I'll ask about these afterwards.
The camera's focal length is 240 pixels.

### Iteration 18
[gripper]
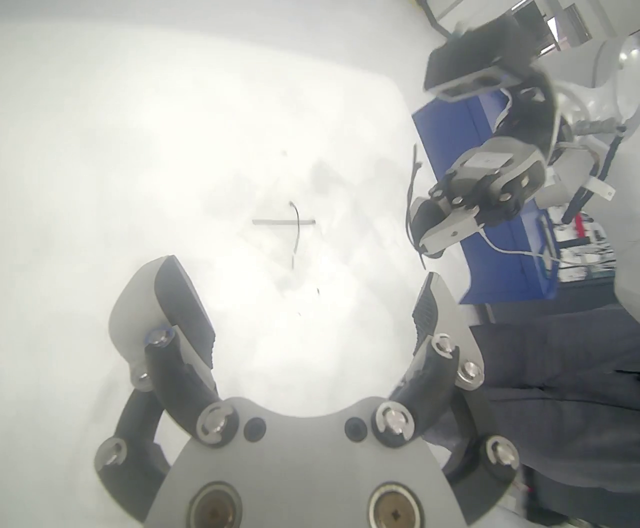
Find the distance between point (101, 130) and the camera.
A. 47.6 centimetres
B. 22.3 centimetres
B.
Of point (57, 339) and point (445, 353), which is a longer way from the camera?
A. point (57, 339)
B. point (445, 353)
A.
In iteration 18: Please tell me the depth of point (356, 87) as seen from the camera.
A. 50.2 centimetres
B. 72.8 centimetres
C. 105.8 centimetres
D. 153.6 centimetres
A.
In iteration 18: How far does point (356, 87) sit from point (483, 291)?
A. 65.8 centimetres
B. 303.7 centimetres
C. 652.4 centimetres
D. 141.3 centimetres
A.

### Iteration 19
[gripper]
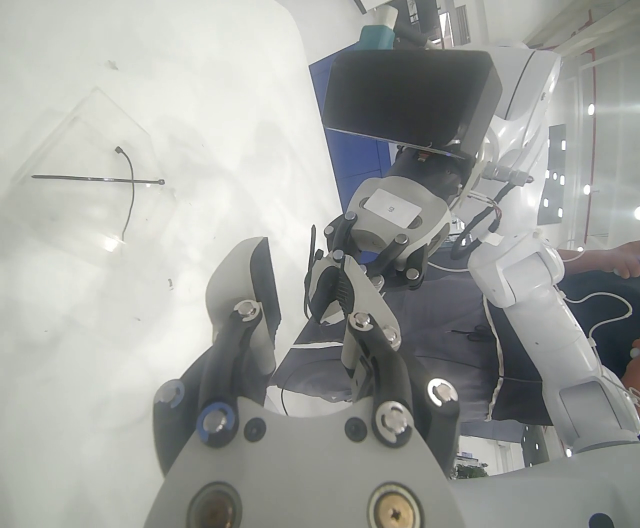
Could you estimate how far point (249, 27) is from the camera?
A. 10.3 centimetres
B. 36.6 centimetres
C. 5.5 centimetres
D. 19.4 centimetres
B.

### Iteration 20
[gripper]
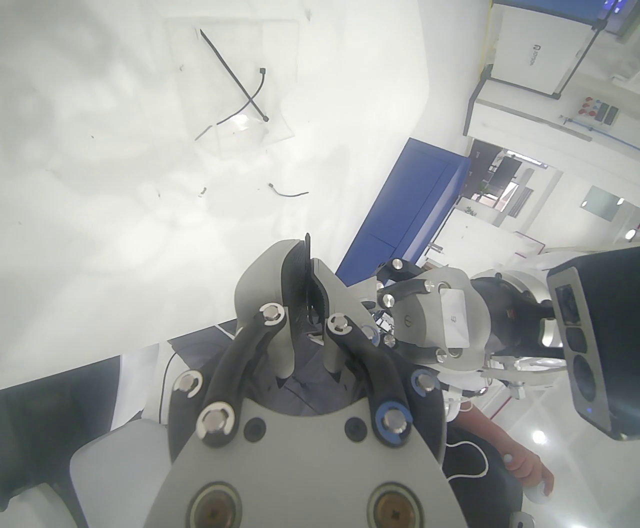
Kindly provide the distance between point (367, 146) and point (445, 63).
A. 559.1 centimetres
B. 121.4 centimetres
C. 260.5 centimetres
C.

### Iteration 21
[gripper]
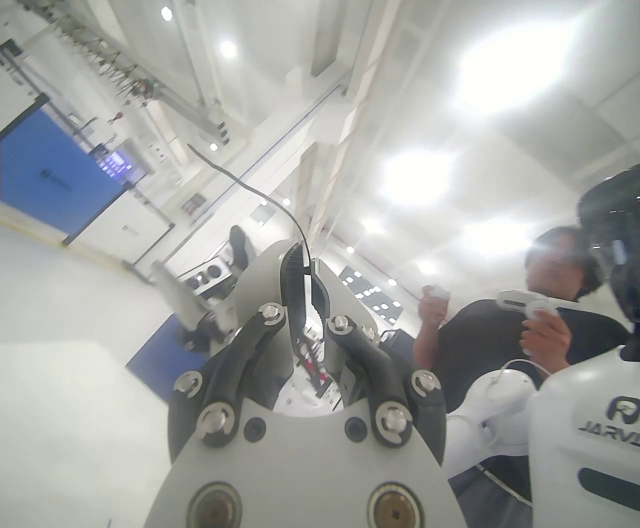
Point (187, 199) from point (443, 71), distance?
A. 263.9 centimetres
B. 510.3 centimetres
B.
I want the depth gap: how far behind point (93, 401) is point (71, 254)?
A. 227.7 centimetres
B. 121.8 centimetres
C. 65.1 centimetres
A.

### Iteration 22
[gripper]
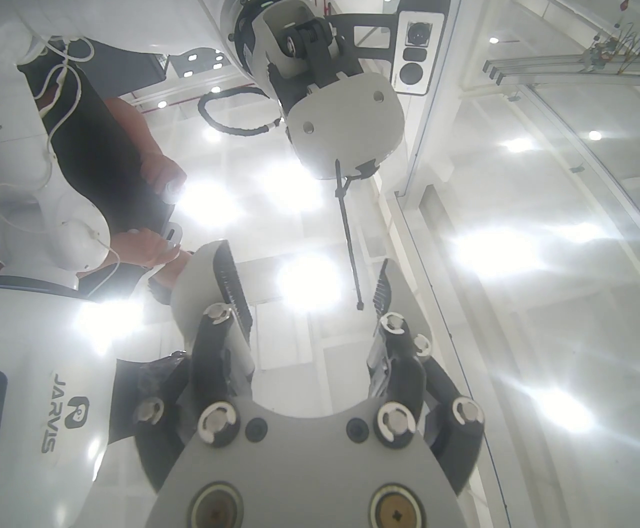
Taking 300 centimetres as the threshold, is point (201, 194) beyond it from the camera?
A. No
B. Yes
B.

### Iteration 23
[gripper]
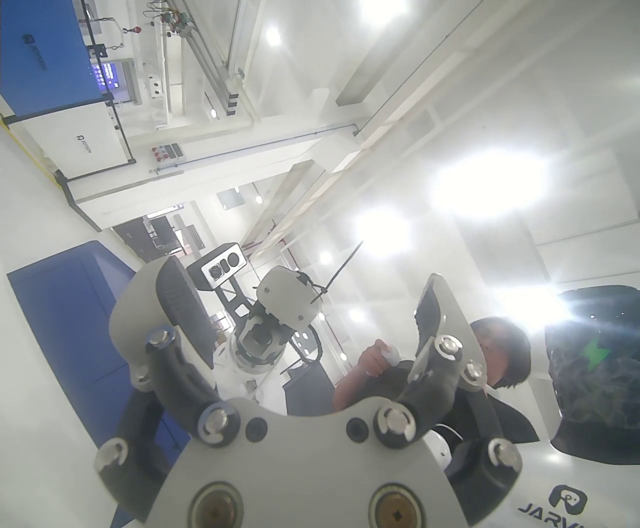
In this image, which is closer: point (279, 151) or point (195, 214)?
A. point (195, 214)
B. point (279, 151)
B.
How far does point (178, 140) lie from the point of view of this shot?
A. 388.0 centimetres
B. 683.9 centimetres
A.
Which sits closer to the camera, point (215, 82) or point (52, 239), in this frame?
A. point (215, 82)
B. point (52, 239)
B.
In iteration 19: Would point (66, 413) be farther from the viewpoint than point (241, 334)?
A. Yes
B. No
A.
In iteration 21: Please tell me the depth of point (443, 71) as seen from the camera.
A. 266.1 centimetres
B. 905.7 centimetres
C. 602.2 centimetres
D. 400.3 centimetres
D.
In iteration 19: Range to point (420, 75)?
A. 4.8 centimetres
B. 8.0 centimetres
B.
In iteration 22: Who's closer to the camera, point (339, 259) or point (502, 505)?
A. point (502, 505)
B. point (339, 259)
A.
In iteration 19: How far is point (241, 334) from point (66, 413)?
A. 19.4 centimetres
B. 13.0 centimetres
A.
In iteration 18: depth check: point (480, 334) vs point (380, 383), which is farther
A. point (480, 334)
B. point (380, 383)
A.
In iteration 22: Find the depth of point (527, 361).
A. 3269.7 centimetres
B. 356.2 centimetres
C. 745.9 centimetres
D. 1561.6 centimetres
B.
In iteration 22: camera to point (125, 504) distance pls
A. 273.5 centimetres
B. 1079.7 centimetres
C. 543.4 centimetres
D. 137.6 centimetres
A.
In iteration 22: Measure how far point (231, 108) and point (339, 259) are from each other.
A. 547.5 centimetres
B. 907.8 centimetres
A.
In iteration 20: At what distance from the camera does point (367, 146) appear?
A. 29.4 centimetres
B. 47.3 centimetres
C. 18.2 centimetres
B.
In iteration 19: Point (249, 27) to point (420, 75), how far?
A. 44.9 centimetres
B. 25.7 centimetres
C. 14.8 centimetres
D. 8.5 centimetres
A.
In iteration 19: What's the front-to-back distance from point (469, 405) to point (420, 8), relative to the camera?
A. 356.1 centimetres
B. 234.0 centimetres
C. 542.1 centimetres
A.
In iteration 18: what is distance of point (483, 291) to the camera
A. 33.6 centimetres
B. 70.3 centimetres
B.
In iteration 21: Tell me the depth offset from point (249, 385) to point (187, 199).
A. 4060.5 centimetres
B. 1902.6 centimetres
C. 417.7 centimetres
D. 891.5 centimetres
C.
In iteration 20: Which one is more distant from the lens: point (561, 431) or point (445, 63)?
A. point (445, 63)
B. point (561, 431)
B.
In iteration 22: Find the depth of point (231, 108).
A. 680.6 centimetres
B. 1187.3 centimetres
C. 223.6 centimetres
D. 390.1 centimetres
A.
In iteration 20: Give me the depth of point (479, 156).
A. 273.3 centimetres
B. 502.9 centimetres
B.
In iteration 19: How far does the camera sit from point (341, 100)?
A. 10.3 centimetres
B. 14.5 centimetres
A.
